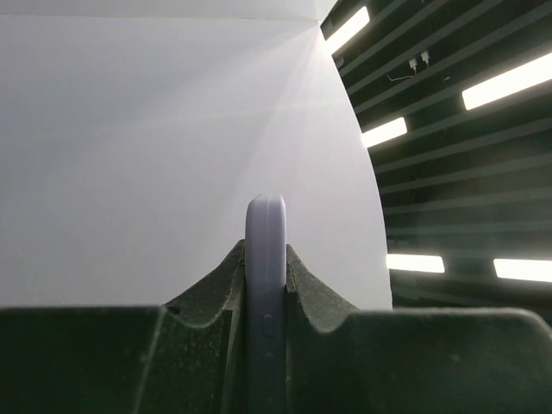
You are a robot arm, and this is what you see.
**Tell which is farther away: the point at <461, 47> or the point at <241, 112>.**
the point at <461, 47>

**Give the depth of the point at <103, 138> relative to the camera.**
66.4 cm

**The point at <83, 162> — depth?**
64.3 cm

